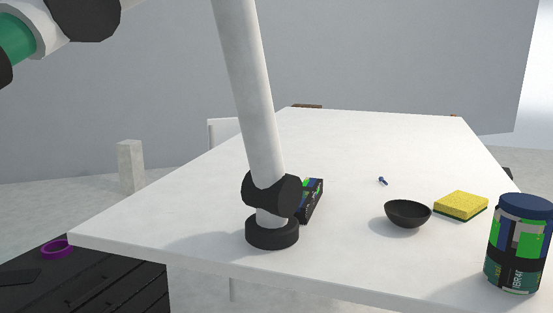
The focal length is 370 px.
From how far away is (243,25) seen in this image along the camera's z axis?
0.523 metres

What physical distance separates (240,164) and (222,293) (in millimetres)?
1051

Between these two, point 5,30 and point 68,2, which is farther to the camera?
point 68,2

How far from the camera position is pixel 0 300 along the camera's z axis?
1068 mm

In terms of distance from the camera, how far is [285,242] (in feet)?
2.228

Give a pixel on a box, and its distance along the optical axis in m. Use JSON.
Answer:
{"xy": [309, 199], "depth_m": 0.807}

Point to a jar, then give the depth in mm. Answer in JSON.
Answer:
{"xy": [518, 242], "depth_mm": 541}

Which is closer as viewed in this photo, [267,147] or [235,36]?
[235,36]

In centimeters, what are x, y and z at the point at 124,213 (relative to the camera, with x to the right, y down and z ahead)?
(-33.3, 12.5, 82.2)

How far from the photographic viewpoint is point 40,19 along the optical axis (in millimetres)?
371

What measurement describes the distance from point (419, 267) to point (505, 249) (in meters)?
0.135

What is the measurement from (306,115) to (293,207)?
1.256m

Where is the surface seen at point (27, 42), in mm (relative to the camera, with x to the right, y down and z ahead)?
(-245, -112, 367)

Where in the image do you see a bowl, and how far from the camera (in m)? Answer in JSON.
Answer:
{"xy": [407, 212], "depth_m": 0.809}

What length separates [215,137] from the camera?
200.8 centimetres

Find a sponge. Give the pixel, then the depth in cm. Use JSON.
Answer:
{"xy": [460, 205], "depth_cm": 81.4}

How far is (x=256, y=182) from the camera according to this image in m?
0.663

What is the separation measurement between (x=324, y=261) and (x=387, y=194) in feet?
1.165

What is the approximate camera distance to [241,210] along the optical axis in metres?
0.838

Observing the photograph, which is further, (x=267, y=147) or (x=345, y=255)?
(x=345, y=255)

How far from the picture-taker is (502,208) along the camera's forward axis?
55.8 cm
